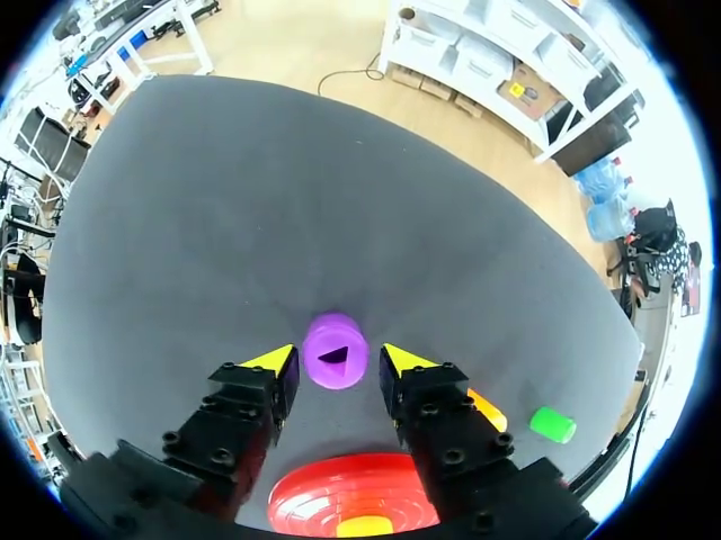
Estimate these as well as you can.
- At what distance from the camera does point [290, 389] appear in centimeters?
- 9.8 cm
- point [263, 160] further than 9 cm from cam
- Yes
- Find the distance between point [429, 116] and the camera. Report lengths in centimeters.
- 100.6 cm
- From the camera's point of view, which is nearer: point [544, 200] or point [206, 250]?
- Point [206, 250]
